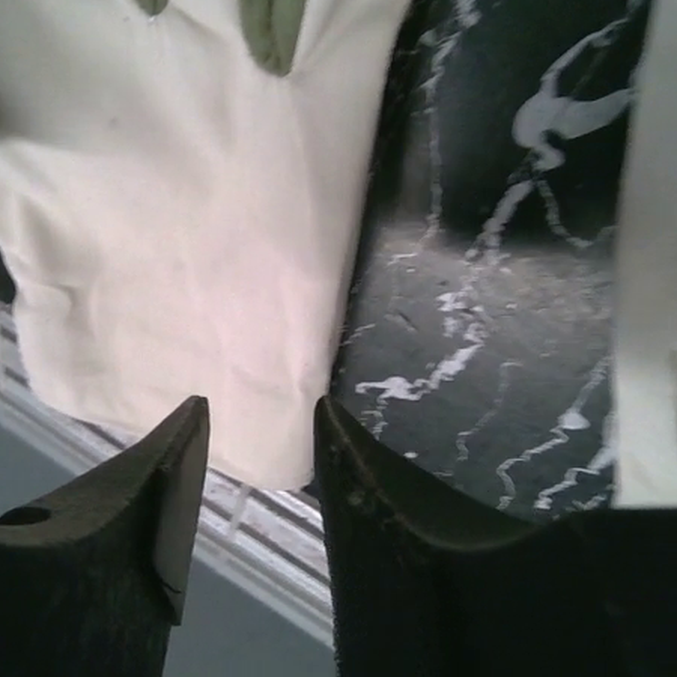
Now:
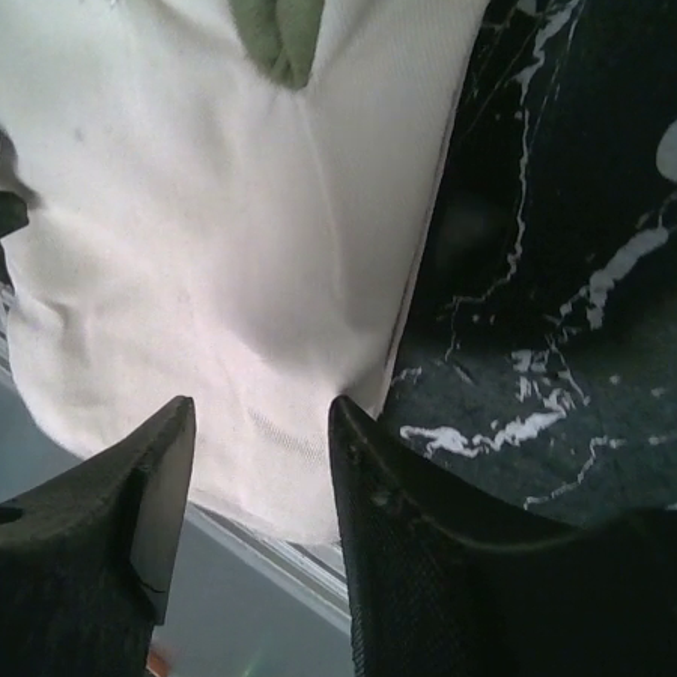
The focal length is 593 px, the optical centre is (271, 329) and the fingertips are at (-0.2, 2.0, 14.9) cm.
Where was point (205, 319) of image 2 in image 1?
[197, 284]
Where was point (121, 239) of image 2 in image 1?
[126, 220]
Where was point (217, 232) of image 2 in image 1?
[212, 204]
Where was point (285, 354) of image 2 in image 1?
[266, 307]
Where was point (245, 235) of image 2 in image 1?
[236, 204]
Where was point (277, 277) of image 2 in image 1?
[262, 239]
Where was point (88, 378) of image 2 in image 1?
[92, 350]
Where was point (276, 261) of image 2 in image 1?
[261, 225]
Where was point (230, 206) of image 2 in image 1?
[227, 185]
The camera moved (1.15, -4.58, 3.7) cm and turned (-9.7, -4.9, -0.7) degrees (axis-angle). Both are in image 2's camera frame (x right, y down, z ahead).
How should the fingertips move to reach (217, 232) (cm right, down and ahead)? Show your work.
Same point in image 1: (212, 204)
Lens distortion: small
Corrected for the turn = (212, 204) rotated by (9.7, 4.9, 0.7) degrees = (264, 95)
Disparity in y = 95 - 232 = -137 px
Pixels from centre = 95 - 329 = -234 px
Depth = (focal length * move down - pixels from centre * move ahead) / disparity = (593 * (-4.58) - (-234) * 3.7) / (-137) = (-2715.94 - (-865.8)) / (-137) = -1850.14 / (-137) = 13.5 cm
Right of the camera = (x - centre x) * depth / focal length = (217 - 271) * 13.5 / 593 = -1.2 cm
Down from the camera = (y - centre y) * depth / focal length = (232 - 329) * 13.5 / 593 = -2.2 cm
Offset = (right, down, depth) - fingertips = (-1.2, -2.2, 13.5) - (-0.2, 2.0, 14.9) = (-1.0, -4.2, -1.4) cm
Between the fingers? no
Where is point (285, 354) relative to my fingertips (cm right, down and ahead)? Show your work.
Same point in image 1: (266, 307)
Lens distortion: small
Corrected for the turn = (266, 307) rotated by (9.7, 4.9, 0.7) degrees = (318, 205)
Disparity in y = 205 - 354 = -149 px
Pixels from centre = 205 - 329 = -124 px
Depth = (focal length * move down - pixels from centre * move ahead) / disparity = (593 * (-4.58) - (-124) * 3.7) / (-149) = (-2715.94 - (-458.8)) / (-149) = -2257.14 / (-149) = 15.1 cm
Right of the camera = (x - centre x) * depth / focal length = (285 - 271) * 15.1 / 593 = 0.4 cm
Down from the camera = (y - centre y) * depth / focal length = (354 - 329) * 15.1 / 593 = 0.6 cm
Offset = (right, down, depth) - fingertips = (0.4, 0.6, 15.1) - (-0.2, 2.0, 14.9) = (0.6, -1.4, 0.2) cm
Between the fingers? maybe
